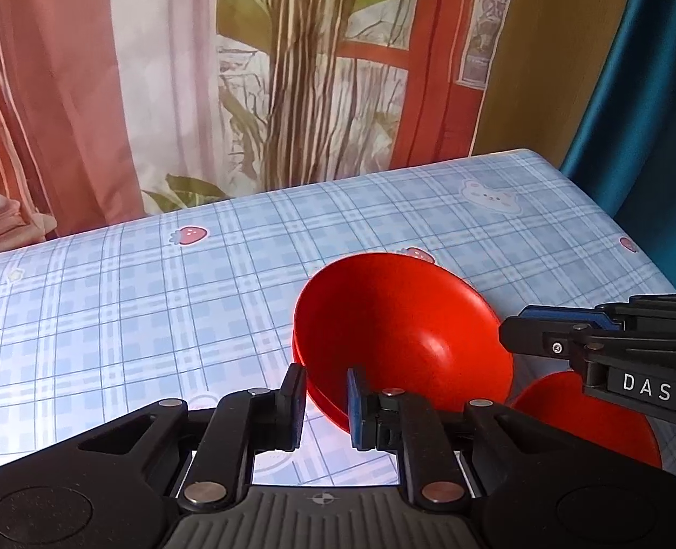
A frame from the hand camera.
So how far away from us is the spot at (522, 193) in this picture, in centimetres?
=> 41.2 centimetres.
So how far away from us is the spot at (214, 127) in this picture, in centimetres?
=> 38.0 centimetres.
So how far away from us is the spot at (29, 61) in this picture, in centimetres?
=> 24.9 centimetres.
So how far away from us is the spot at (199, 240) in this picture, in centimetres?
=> 31.3 centimetres.
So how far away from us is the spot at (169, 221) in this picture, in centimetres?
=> 33.4 centimetres.
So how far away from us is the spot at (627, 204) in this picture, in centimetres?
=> 46.6 centimetres.
